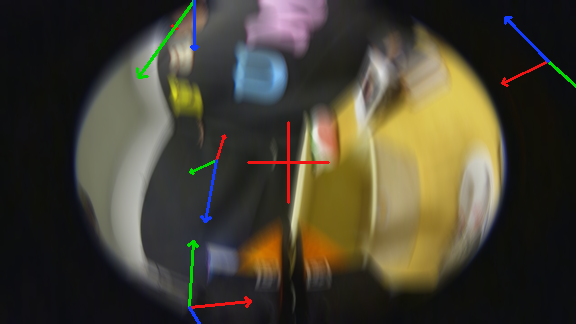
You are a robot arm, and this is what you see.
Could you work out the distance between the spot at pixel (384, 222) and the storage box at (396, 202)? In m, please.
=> Roughly 0.042 m in a straight line.
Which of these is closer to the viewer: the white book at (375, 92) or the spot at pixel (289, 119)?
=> The white book at (375, 92) is nearer.
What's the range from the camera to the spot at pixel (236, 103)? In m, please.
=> It's about 0.884 m away.
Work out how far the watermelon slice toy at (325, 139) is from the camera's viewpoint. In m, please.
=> Roughly 0.609 m.
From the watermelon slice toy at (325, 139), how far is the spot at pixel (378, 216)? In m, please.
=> About 0.507 m.
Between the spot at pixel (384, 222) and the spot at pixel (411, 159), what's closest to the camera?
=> The spot at pixel (384, 222) is closer.
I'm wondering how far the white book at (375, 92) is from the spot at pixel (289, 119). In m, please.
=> roughly 0.729 m
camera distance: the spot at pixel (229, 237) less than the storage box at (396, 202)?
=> no
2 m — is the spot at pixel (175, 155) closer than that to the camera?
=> yes
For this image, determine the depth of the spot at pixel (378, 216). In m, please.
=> 0.148 m from the camera.
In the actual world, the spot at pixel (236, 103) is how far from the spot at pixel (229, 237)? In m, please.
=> Best guess: 1.124 m.
